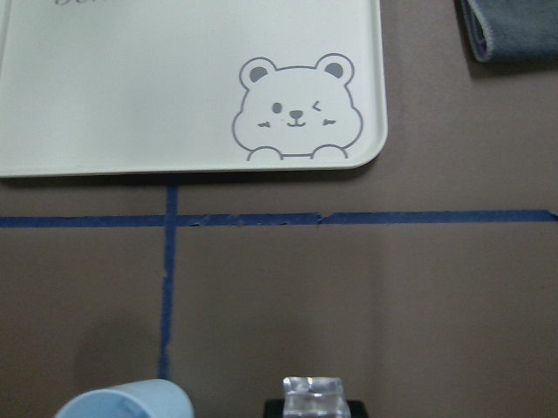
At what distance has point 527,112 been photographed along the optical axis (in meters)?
0.333

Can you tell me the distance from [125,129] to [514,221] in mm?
340

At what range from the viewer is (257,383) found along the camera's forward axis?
0.313 metres

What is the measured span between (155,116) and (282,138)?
0.387ft

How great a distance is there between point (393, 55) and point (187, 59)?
0.188m

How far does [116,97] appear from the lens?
374mm

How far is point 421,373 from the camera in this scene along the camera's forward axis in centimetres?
30.3

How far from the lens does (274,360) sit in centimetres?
31.5

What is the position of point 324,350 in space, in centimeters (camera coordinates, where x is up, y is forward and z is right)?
(-11.1, 31.3, 3.5)

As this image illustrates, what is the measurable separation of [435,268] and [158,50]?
1.031 feet

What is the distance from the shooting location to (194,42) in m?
0.378

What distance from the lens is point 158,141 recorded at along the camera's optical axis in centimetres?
36.0

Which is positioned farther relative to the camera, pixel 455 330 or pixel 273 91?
pixel 273 91

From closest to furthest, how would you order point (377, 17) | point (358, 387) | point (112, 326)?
point (358, 387), point (112, 326), point (377, 17)

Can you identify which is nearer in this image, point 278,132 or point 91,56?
point 278,132

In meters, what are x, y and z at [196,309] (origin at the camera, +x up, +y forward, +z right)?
(-0.083, 0.329, -0.068)

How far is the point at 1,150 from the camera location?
1.232 feet

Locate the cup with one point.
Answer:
(126, 401)
